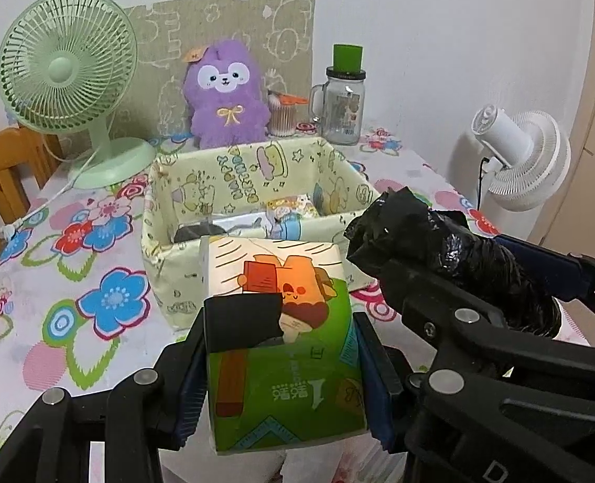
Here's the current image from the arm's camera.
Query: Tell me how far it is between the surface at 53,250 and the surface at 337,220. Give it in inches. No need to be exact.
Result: 14in
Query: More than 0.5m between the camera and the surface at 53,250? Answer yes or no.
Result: no
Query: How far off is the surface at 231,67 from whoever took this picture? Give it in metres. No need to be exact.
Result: 0.50m
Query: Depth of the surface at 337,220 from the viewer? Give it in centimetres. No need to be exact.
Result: 24cm
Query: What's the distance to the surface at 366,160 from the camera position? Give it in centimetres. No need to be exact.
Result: 54cm
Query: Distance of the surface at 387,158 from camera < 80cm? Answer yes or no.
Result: yes
